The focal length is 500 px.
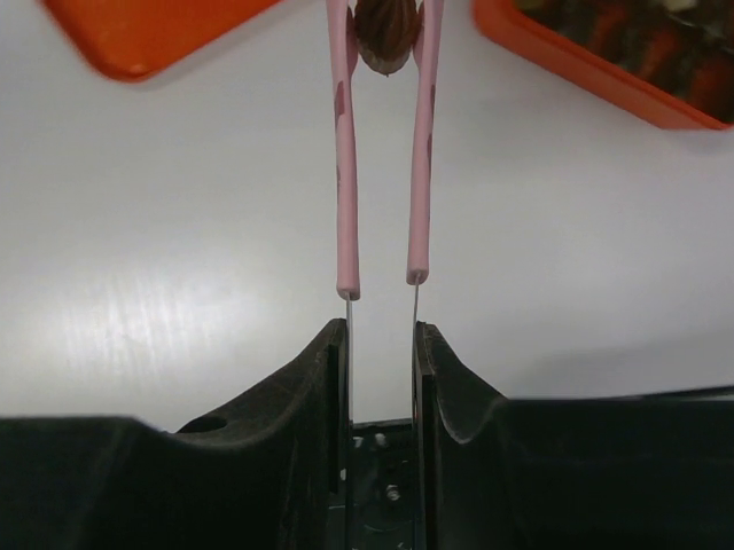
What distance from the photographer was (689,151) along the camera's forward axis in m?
0.349

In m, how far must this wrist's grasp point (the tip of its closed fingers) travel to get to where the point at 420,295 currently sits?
0.217

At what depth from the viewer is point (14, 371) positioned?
1.171ft

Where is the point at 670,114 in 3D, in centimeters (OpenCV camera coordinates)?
(19.2, -10.2, 29.9)

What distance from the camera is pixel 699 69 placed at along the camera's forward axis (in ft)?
0.976

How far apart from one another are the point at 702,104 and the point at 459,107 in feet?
0.514

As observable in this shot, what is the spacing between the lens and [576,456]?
31 millimetres

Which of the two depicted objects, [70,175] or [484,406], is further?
[70,175]

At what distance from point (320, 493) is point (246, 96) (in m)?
0.281

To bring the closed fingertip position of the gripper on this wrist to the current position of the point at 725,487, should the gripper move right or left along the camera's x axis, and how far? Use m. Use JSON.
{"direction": "right", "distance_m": 0.017}

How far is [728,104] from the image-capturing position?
29.4 cm

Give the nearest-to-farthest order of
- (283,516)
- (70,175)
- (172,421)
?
(283,516) → (70,175) → (172,421)

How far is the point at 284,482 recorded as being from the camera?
6.4 cm

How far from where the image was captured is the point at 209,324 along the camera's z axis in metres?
0.358

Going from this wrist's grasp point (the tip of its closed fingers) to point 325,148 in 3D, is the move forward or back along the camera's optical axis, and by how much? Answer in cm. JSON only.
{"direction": "forward", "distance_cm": 18.0}

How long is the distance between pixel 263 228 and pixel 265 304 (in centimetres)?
5.4

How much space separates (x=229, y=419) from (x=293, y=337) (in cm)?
28.8

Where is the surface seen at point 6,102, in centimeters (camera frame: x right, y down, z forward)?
(-21.3, -10.2, 30.8)

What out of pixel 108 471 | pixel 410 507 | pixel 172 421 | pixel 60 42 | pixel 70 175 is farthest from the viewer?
pixel 410 507

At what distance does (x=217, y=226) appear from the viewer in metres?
0.339

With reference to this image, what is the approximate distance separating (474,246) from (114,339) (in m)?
0.260

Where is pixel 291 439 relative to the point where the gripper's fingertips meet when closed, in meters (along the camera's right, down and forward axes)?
(-0.016, 0.005, -0.080)

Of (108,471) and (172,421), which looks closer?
(108,471)

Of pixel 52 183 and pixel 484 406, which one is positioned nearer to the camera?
pixel 484 406

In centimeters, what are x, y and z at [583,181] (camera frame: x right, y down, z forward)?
(15.7, -6.8, 34.9)

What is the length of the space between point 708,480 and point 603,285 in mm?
382

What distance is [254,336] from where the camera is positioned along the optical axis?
0.363 m
